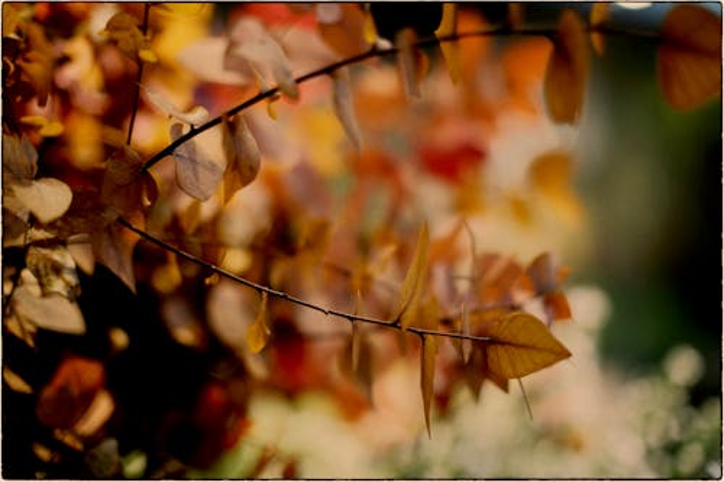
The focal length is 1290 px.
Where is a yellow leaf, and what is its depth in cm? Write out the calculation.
Position in the image: (566, 70)
Edges: (562, 122), (572, 10)
Size in pixels = sqrt((572 - 562)^2 + (122 - 10)^2) = 112 px
Real size ≈ 6.2 cm
Depth = focal length * real size / size in pixels = 1290 * 6.2 / 112 = 71.4 cm
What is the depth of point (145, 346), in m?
0.875
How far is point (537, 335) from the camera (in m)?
0.635
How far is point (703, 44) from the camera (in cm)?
68.3
